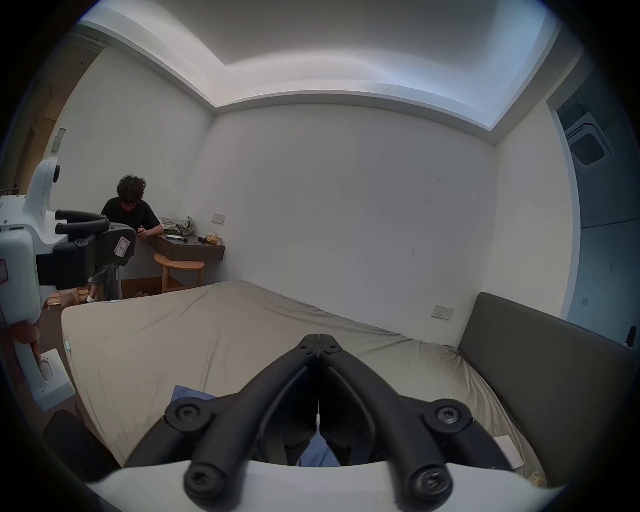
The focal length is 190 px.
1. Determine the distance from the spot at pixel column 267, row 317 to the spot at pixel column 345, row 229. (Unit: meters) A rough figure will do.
0.8 m
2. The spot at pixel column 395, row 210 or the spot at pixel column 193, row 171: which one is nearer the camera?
the spot at pixel column 395, row 210
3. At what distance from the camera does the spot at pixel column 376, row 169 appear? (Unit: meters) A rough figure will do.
1.4 m
